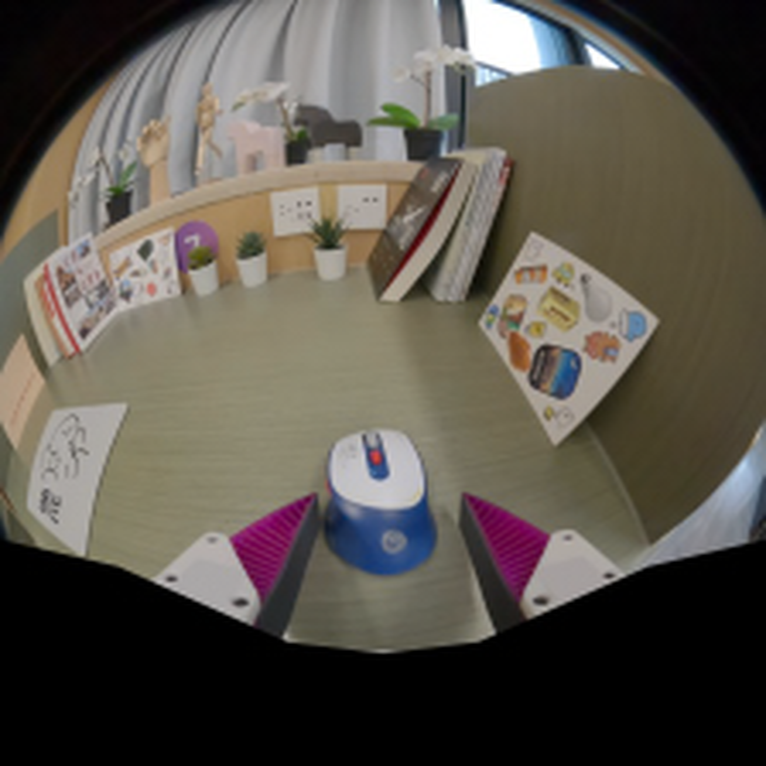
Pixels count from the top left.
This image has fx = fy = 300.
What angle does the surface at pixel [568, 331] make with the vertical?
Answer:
About 21 degrees.
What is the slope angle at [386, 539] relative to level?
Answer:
About 37 degrees.
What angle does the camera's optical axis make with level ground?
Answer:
About 42 degrees.
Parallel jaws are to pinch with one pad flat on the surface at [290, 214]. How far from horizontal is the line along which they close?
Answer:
About 5 degrees.
